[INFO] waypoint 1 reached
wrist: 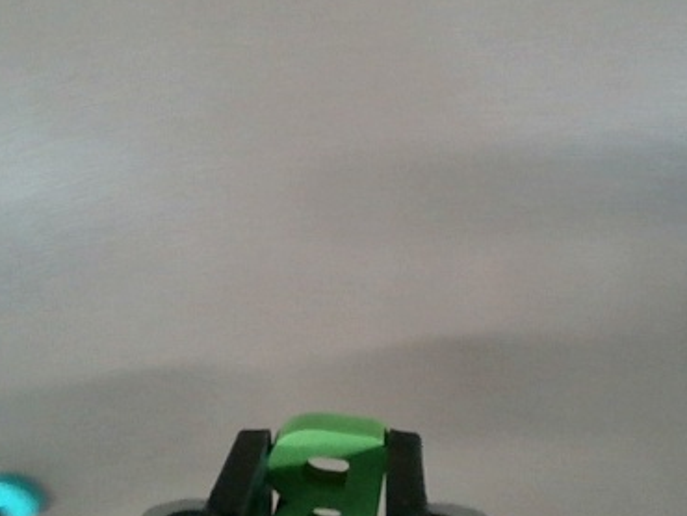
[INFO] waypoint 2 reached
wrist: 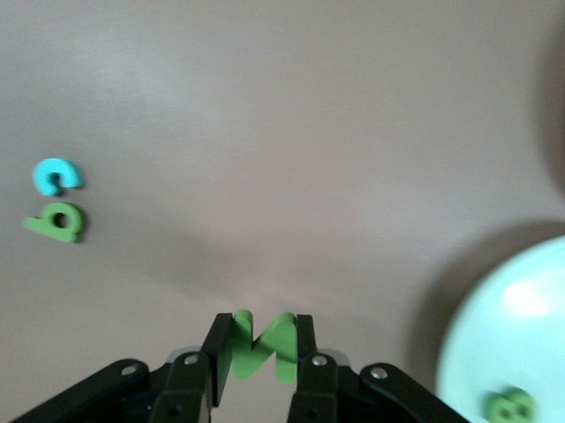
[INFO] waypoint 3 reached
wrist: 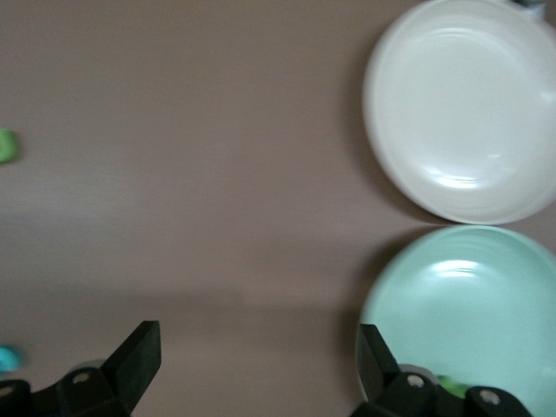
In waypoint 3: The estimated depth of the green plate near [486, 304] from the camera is 30 centimetres.
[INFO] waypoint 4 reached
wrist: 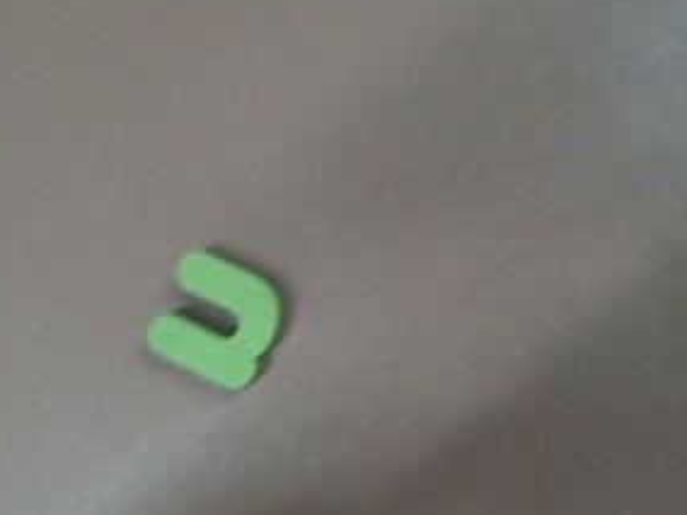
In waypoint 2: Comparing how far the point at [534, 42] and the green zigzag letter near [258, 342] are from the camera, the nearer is the green zigzag letter near [258, 342].
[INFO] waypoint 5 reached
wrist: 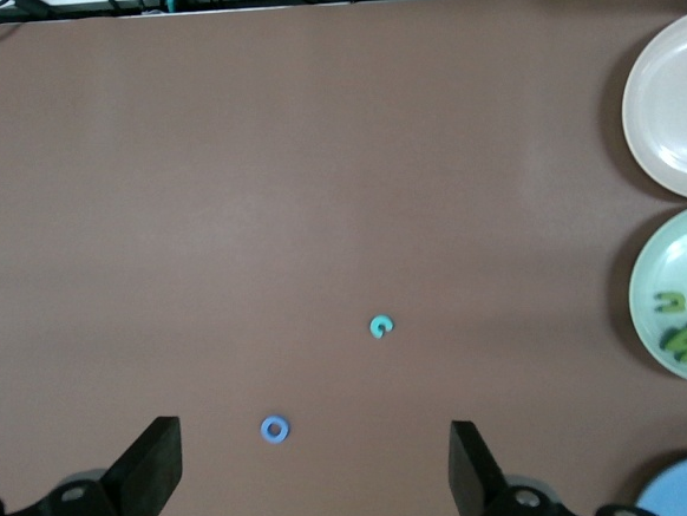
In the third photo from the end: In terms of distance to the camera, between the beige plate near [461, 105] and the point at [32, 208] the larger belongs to the beige plate near [461, 105].
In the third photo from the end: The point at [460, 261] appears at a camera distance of 30 centimetres.
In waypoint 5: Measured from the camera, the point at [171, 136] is 56 centimetres away.
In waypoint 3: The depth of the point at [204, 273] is 27 centimetres.
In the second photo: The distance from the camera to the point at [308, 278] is 23 centimetres.
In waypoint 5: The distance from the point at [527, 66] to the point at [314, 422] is 48 centimetres.
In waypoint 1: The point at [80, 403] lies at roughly 24 centimetres from the camera.
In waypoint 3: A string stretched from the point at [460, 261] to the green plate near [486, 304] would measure 5 centimetres.
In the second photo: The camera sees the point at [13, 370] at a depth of 23 centimetres.
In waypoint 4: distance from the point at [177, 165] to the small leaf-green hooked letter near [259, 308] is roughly 4 centimetres
